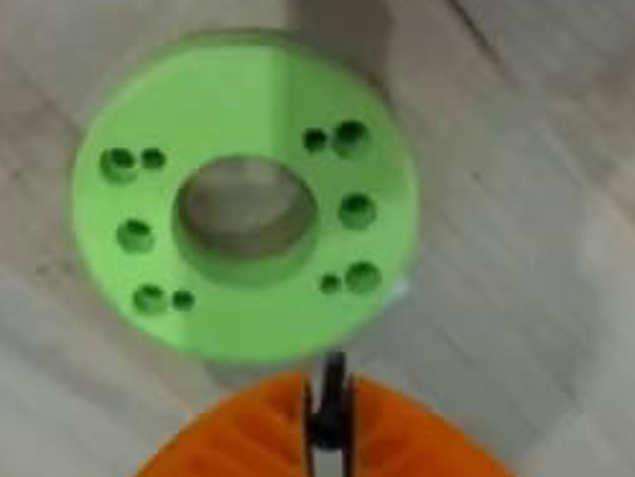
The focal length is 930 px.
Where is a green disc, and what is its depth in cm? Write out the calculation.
Position in the image: (235, 98)
Endpoints: (72, 198), (416, 198)
Apparent size = 416 - 72 = 344 px
Physical size ≈ 8.7 cm
Distance from the camera = focal length × physical size / apparent size = 930 × 8.7 / 344 = 23.5 cm
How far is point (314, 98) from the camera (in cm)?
22.2
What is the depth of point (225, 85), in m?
0.219
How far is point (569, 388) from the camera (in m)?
0.298
